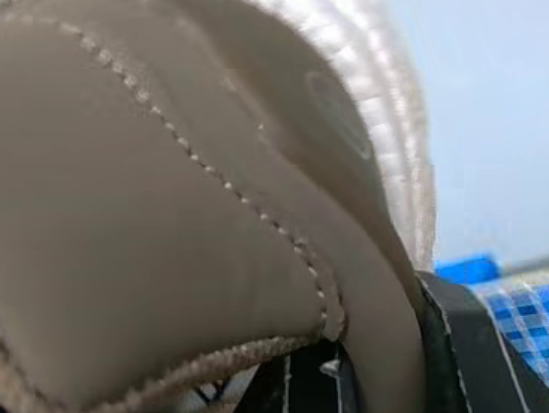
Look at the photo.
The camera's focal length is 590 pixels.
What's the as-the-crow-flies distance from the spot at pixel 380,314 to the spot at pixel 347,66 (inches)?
It comes to 2.2 in.

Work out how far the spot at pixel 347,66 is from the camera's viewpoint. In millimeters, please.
109 mm, roughly.

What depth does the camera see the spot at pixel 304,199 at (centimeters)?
Depth: 6.8 cm.

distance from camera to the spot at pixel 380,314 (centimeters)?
Roughly 7.0 cm from the viewpoint.

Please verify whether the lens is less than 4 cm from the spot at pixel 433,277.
No

